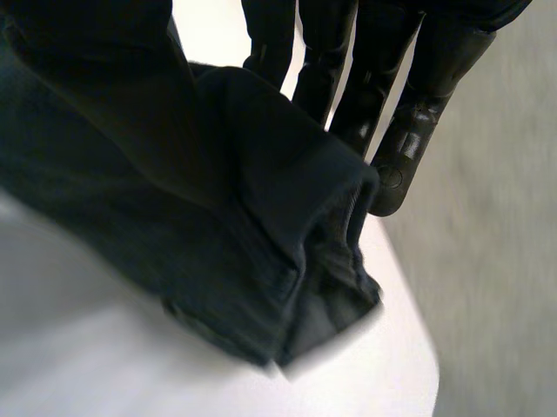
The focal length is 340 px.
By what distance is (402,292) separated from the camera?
606 mm

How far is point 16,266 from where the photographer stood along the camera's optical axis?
27.6 centimetres

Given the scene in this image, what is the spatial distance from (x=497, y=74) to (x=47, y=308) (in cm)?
62.2

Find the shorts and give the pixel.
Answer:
(217, 217)

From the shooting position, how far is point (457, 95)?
52.6 centimetres

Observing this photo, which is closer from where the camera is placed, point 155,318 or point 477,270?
point 155,318

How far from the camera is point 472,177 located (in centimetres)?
53.2

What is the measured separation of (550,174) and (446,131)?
15.1 centimetres

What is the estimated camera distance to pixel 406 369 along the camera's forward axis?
57.6 centimetres

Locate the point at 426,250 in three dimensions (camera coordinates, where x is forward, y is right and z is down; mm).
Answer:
(586, 259, 77)

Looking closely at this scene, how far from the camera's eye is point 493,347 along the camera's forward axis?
550mm

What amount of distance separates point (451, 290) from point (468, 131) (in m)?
0.262

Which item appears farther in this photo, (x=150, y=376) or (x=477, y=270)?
(x=477, y=270)

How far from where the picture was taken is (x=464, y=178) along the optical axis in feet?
1.766

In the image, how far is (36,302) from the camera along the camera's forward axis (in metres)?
0.280

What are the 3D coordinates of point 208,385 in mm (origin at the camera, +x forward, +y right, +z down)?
(364, -72, 192)

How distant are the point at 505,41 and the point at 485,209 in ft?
0.806
